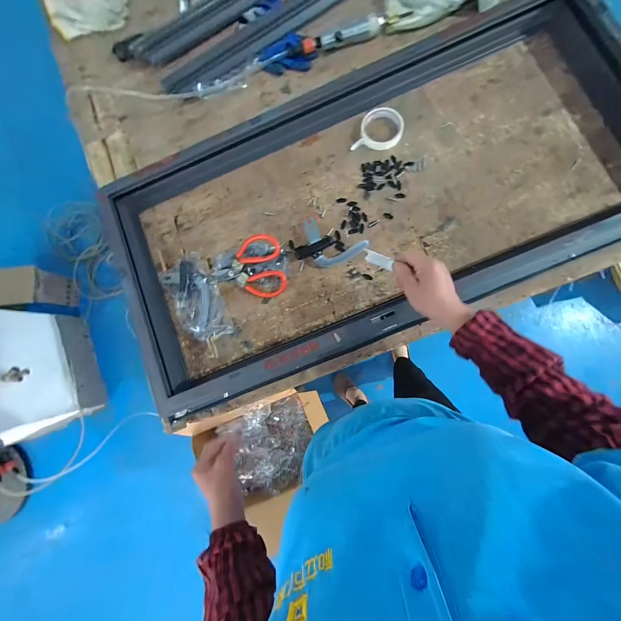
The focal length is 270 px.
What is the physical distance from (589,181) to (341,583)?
79.6 centimetres

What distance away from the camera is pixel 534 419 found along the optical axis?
1.083ft

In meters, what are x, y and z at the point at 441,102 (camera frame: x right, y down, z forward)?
(0.303, -0.482, 0.620)

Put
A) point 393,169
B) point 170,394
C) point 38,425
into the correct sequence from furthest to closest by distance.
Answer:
point 38,425
point 393,169
point 170,394

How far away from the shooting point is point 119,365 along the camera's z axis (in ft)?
5.38

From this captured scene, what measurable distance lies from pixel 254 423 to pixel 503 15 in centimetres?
142.2

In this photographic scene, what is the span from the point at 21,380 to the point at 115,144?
1.00 meters

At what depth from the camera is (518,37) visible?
59.6 cm

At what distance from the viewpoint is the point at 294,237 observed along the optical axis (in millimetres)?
614

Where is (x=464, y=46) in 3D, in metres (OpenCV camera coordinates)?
(0.334, -0.571, 0.581)

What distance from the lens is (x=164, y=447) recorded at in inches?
68.93

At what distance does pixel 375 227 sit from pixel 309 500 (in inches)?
20.29

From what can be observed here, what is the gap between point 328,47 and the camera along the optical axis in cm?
63.2

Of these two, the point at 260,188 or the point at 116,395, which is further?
the point at 116,395

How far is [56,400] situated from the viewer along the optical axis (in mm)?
1152

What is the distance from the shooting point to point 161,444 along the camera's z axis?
1723 millimetres

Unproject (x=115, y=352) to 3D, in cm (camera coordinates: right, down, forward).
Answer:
(-118.3, 25.3, 162.6)

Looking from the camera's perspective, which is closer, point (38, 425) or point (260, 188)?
point (260, 188)

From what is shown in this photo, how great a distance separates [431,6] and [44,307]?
6.492 ft

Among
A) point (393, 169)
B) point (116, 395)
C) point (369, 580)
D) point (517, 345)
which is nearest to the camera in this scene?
point (369, 580)

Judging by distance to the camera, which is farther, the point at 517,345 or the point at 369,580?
the point at 517,345

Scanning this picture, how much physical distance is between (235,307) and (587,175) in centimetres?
77.9

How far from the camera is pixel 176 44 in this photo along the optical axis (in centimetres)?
67.5
